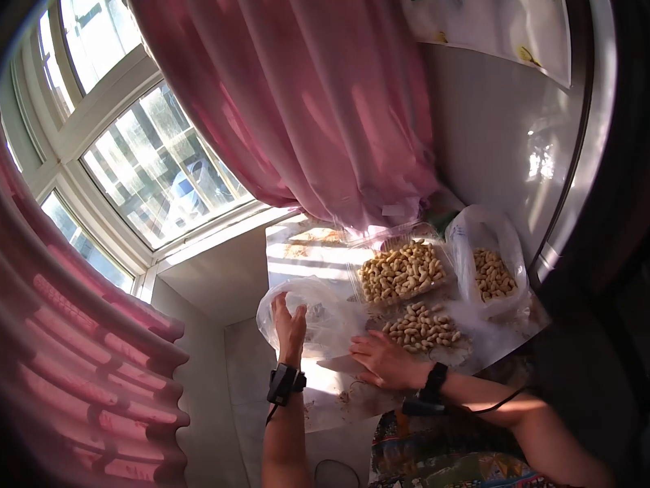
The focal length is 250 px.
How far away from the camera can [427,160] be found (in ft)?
2.19

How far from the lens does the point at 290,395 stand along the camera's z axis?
1.115 ft

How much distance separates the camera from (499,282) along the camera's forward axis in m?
0.44

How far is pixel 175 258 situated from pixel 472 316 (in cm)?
107.2

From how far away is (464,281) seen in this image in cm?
41.2

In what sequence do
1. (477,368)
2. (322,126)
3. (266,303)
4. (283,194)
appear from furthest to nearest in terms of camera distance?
(283,194) → (322,126) → (266,303) → (477,368)

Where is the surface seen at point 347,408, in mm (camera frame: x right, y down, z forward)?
(36, 319, 406)

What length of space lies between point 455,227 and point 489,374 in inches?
14.21

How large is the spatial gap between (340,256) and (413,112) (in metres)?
0.44

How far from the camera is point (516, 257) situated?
16.27 inches

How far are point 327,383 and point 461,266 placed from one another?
355mm

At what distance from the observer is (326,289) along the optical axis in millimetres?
497

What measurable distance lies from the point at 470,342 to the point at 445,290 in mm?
134

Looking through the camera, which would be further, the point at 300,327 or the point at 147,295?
the point at 147,295

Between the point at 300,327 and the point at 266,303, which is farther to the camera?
the point at 266,303

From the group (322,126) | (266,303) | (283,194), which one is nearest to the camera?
(266,303)

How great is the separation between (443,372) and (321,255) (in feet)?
1.43

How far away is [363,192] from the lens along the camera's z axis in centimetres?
70.3

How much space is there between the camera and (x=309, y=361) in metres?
0.49

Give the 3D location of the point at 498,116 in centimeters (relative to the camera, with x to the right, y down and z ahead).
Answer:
(53.4, -40.0, 55.8)

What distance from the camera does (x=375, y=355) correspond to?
398mm

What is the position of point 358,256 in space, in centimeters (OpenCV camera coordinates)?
(8.6, 3.3, 63.9)
